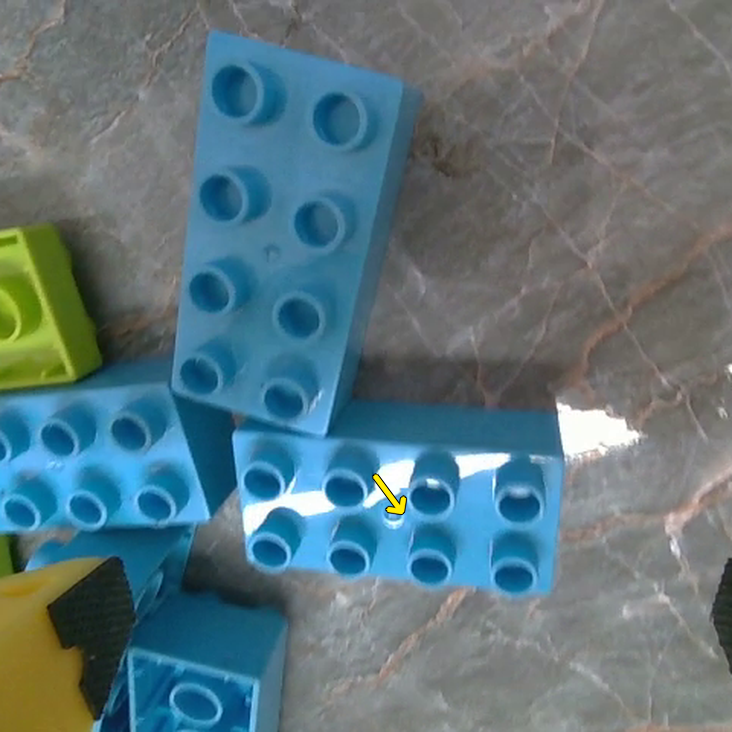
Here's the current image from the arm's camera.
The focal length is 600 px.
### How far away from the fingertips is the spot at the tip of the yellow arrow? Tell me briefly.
My estimate: 0.023 meters.

